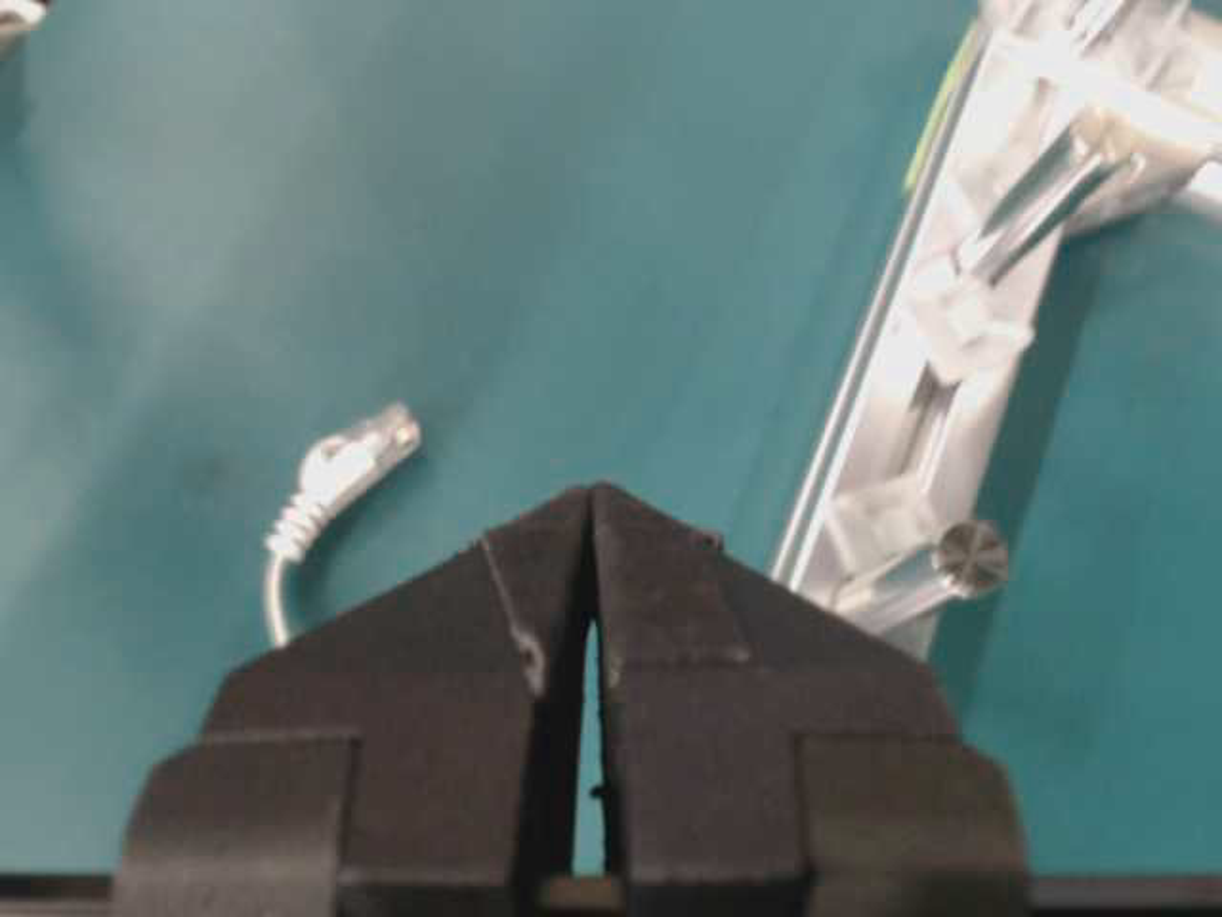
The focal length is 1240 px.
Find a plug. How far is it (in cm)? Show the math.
Position in the image: (354, 459)
Opposite edges: (262, 600), (392, 404)
Apparent span = √((392 − 262)² + (600 − 404)²) = 235 px
True span ≈ 4.9 cm
Distance from the camera = focal length × true span ÷ apparent span = 1240 × 4.9 ÷ 235 = 25.9 cm
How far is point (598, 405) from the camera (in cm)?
27.9
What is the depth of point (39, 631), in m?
0.250
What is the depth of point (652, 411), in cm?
28.0
